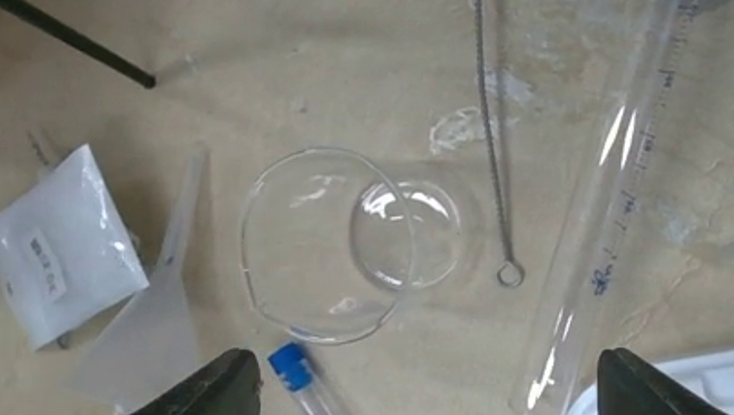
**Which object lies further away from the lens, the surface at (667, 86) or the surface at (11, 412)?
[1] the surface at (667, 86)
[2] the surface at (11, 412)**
2

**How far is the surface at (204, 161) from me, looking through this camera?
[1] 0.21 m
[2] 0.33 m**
2

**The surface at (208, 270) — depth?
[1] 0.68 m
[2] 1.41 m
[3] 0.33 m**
3

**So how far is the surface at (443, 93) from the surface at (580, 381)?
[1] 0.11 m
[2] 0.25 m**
1

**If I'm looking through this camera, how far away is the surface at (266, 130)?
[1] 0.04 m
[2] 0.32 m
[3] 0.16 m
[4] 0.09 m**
2

